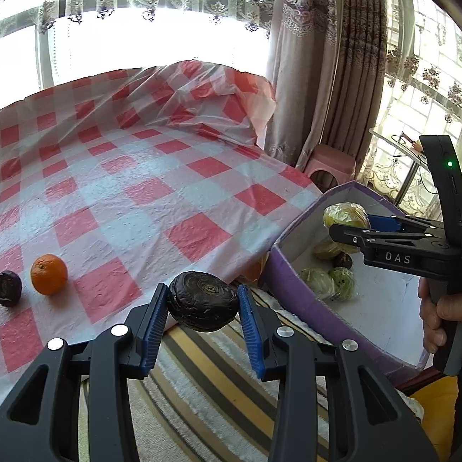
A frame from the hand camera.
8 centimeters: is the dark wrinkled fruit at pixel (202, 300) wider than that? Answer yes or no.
no
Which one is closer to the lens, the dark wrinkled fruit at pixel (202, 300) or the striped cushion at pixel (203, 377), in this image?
I'd say the dark wrinkled fruit.
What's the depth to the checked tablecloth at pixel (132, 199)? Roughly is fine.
The checked tablecloth at pixel (132, 199) sits about 28 centimeters away.
